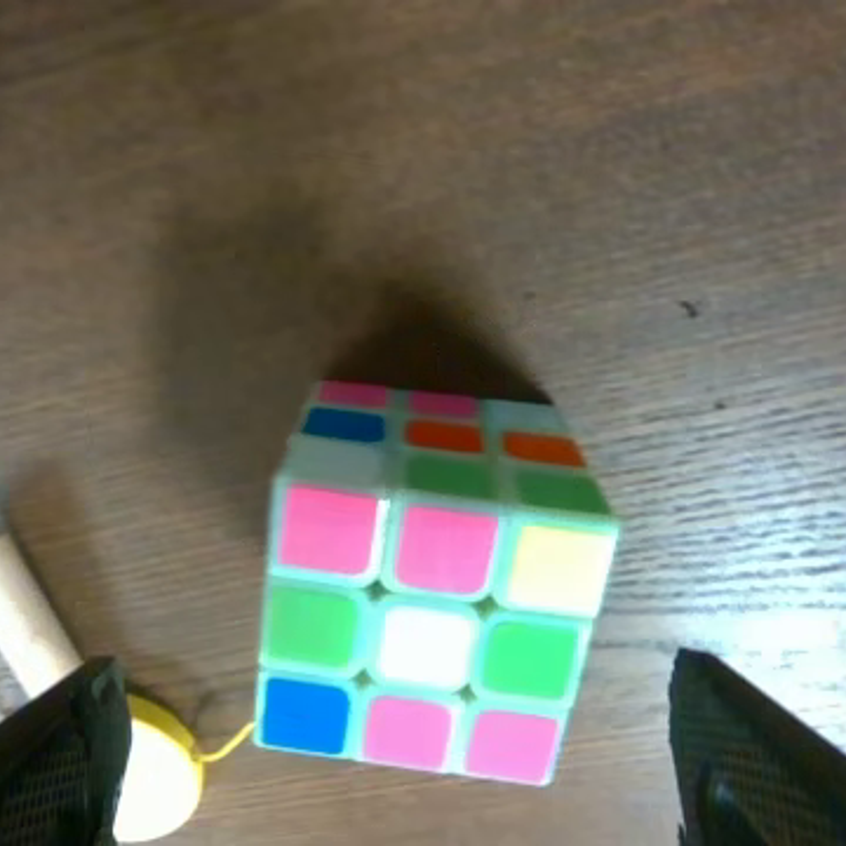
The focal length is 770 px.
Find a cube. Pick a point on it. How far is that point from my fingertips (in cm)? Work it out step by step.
Where the fingertips would meet: pixel (376, 700), depth ≈ 9.5 cm
Cube: pixel (445, 527), depth ≈ 12.5 cm
Forward = object depth - fingertip depth = 12.5 - 9.5 = 3.0 cm
Right of the fingertips ≈ 1.1 cm
Down from the fingertips ≈ -1.7 cm
Total distance = √(forward² + right² + down²) = √(3.0² + 1.1² + (-1.7)²) = 3.6 cm
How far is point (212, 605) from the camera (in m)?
0.20
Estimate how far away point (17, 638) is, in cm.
18.6
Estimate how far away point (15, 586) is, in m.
0.18
